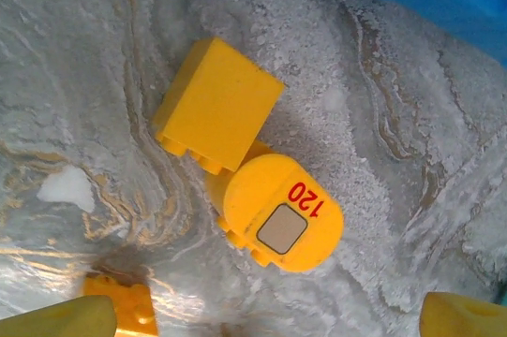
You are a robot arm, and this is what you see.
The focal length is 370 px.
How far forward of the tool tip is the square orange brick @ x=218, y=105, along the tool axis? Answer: 0.060 m.
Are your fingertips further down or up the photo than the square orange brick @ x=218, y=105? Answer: Down.
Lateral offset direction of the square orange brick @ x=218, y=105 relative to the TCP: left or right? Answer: Left.
